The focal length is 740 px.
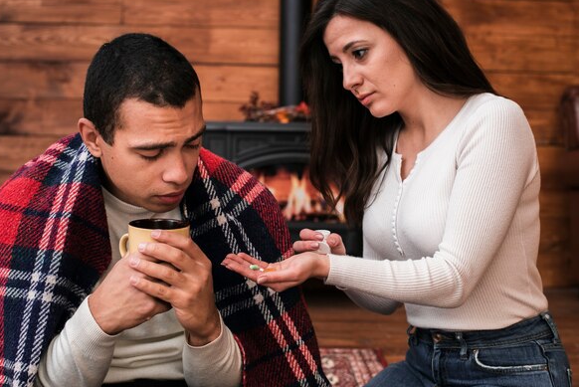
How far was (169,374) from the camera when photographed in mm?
1283

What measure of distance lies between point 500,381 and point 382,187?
18.3 inches

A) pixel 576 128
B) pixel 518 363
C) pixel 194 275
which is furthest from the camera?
pixel 576 128

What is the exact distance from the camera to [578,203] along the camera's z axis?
10.8 feet

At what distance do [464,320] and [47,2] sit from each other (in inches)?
110

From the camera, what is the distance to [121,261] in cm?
110

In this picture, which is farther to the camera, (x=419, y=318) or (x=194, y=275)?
(x=419, y=318)

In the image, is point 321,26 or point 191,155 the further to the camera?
point 321,26

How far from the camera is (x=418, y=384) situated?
4.79 feet

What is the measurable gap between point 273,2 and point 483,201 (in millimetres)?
2475

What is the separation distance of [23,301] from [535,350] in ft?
2.93

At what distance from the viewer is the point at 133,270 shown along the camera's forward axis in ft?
3.54

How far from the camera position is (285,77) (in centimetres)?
340

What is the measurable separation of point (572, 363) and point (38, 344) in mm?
1912

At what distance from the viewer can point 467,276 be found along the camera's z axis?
4.14 ft

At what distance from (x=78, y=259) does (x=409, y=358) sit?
70 centimetres

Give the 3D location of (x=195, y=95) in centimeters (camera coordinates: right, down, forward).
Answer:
(-15, -16, 119)

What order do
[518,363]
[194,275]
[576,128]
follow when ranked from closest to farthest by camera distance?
[194,275]
[518,363]
[576,128]

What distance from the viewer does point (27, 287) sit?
3.93 ft

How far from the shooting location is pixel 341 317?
3.10 m

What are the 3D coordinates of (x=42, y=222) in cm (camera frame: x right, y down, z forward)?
(-41, 5, 123)

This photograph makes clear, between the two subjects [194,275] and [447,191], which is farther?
[447,191]

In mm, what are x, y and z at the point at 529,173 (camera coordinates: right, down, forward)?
(446, -37, 1369)
